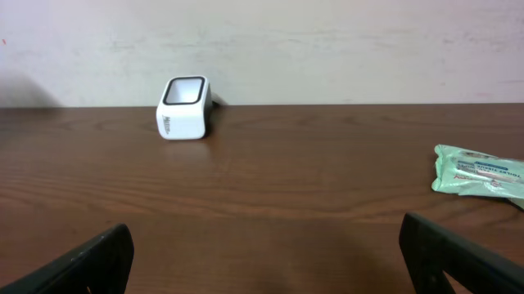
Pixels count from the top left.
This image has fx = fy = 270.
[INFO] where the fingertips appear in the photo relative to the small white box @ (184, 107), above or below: Below.
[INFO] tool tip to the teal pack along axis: 20.9 centimeters.
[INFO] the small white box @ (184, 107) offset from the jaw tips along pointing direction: 37.6 centimeters.
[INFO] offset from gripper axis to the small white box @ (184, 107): Left by 13.3 centimeters; down by 6.0 centimeters.
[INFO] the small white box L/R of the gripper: Left.
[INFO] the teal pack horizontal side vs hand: Right.
